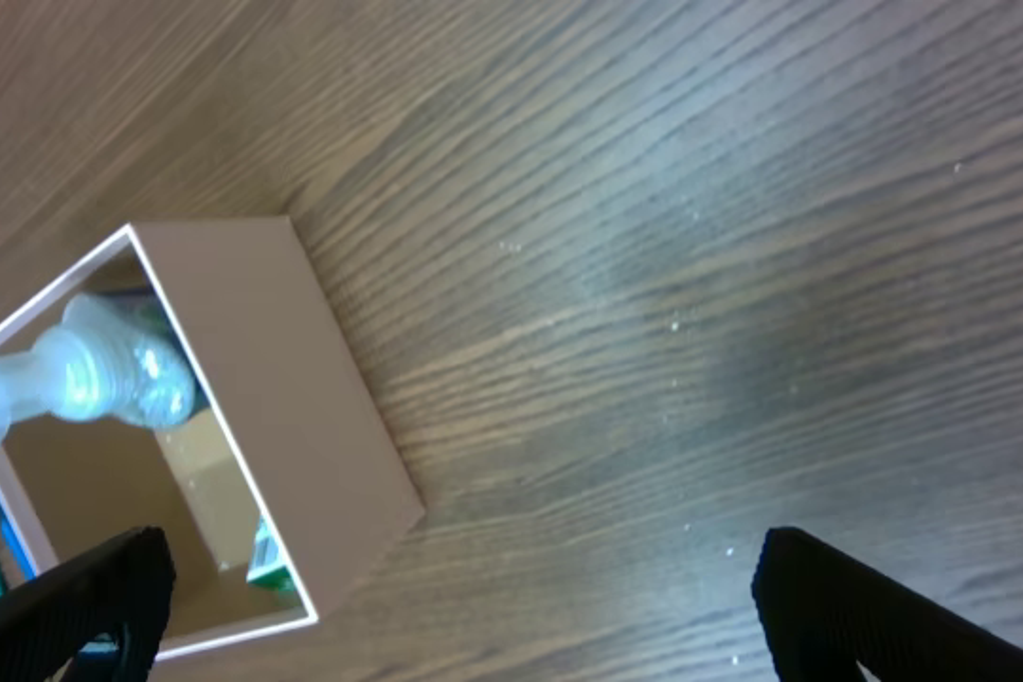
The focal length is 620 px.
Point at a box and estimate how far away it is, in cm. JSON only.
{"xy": [285, 457], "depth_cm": 27.5}
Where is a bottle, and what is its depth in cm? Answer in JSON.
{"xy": [101, 368], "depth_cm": 25.5}
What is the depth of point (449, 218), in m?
0.309
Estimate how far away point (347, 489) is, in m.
0.302
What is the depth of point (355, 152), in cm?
32.4
